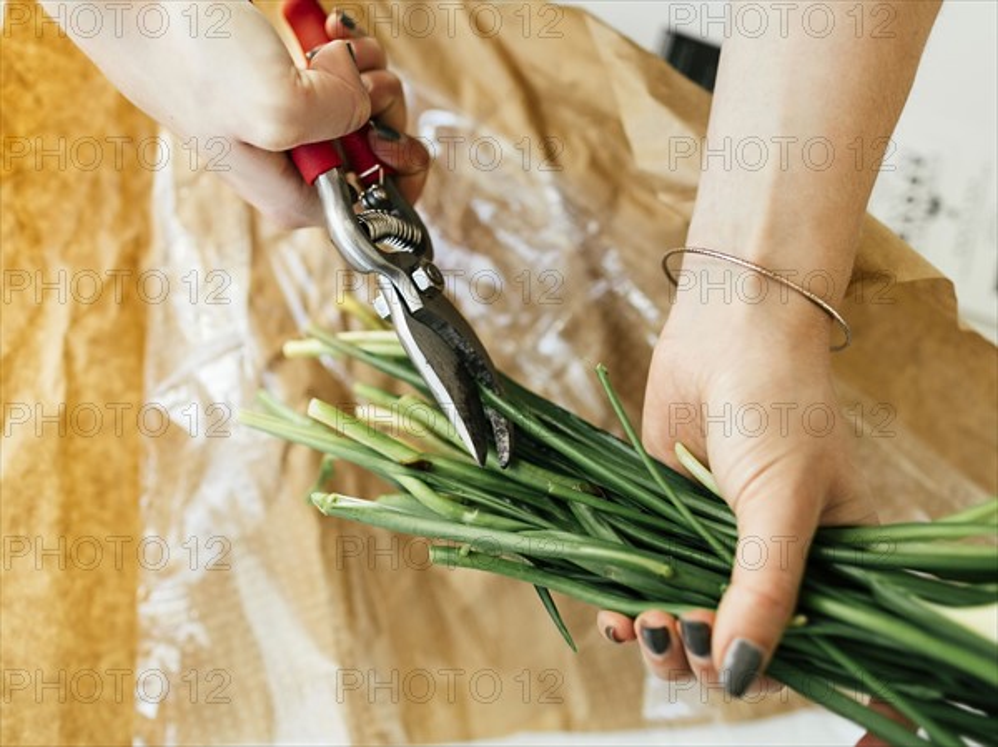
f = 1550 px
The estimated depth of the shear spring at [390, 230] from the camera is 54.5 cm.
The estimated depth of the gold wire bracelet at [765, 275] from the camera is 49.9 cm.
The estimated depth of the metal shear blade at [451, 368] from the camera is 52.8 cm.
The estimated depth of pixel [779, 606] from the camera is 43.8 cm.
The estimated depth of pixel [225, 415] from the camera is 67.8 cm.
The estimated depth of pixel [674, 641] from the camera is 46.3 cm.
